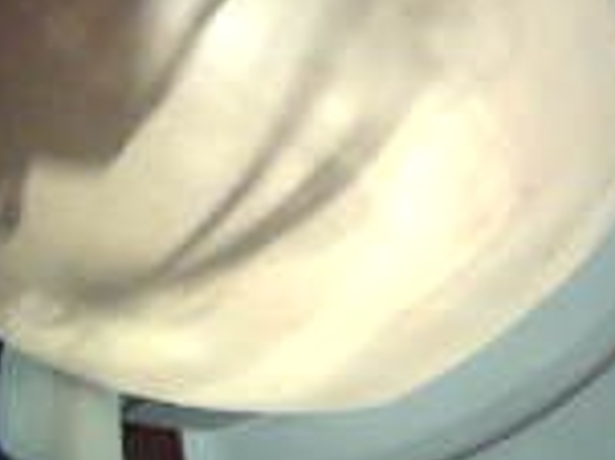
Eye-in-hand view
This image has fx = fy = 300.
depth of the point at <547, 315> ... 21.2 in.
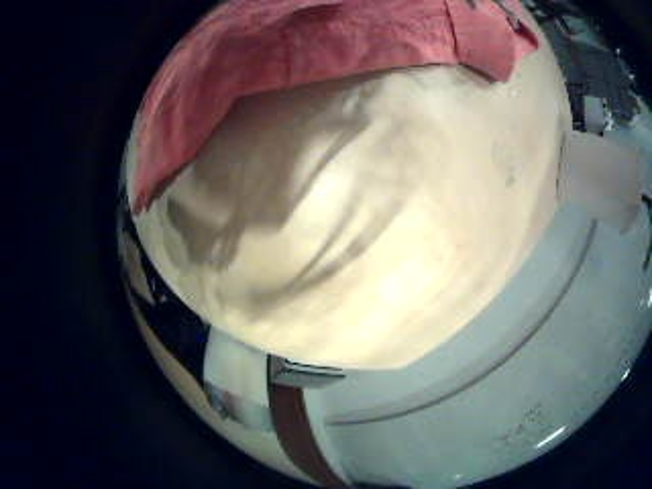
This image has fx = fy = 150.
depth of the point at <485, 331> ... 19.5 in.
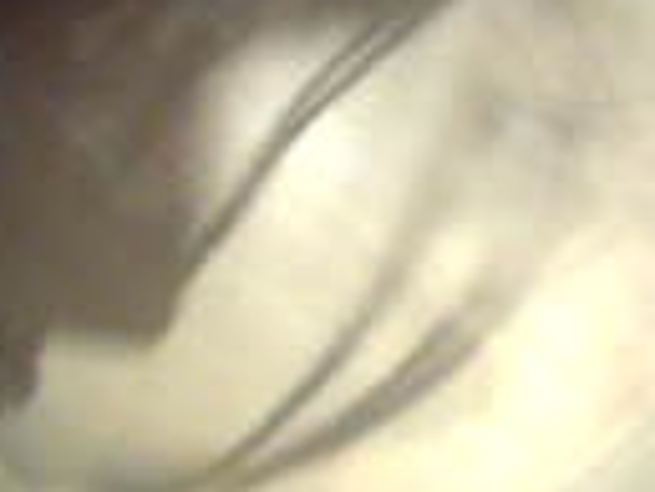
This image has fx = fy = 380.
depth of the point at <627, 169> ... 2.3 in.
